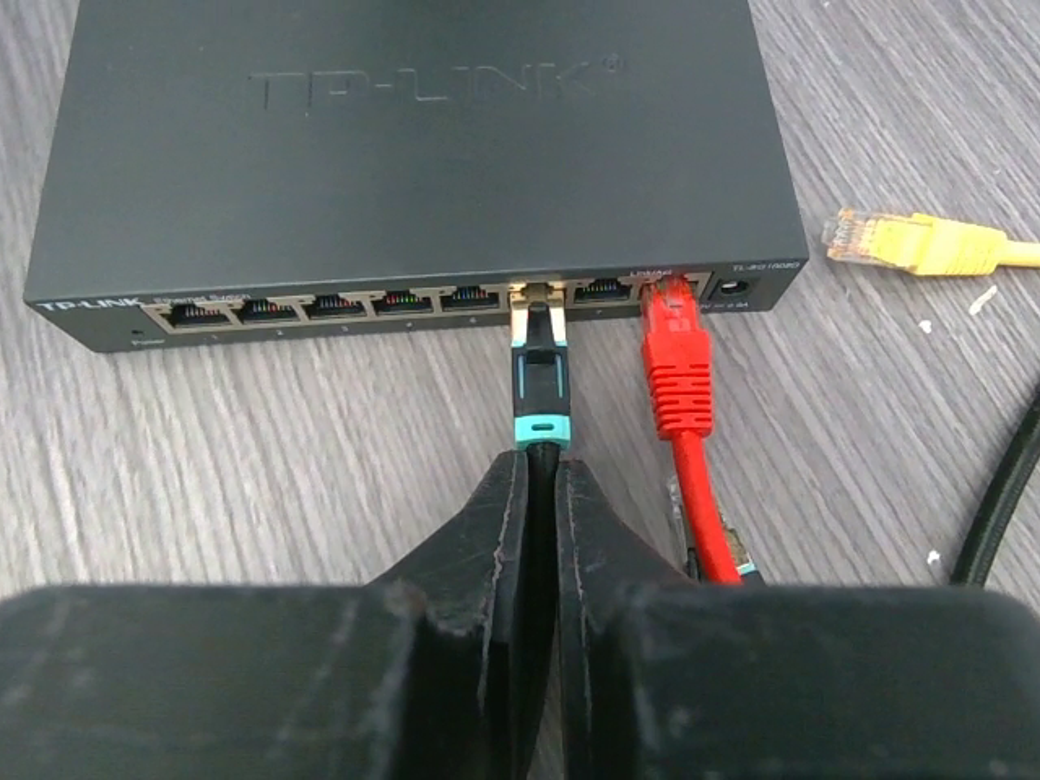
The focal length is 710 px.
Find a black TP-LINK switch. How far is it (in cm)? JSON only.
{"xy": [418, 147], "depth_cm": 15.1}
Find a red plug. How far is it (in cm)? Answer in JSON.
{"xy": [673, 350], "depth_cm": 14.8}
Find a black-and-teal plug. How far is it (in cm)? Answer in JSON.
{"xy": [540, 382], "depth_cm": 14.5}
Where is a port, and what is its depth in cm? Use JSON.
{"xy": [537, 298], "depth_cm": 15.1}
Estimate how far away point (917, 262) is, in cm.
16.5
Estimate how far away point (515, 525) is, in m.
0.103
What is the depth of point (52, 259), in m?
0.139
